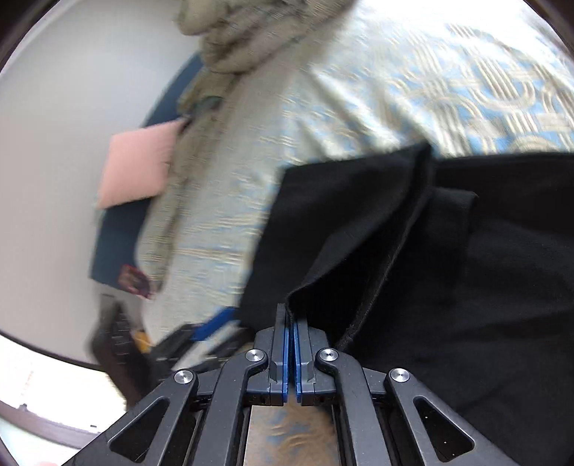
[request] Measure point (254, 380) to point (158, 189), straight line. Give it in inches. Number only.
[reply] 36.3
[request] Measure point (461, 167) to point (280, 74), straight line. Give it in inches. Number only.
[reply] 19.6
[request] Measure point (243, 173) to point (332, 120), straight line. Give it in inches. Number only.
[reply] 7.6
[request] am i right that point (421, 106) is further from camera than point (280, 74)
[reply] nope
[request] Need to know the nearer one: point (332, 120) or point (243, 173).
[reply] point (332, 120)
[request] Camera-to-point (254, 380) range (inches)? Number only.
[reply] 2.6
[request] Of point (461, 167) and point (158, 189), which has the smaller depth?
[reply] point (461, 167)
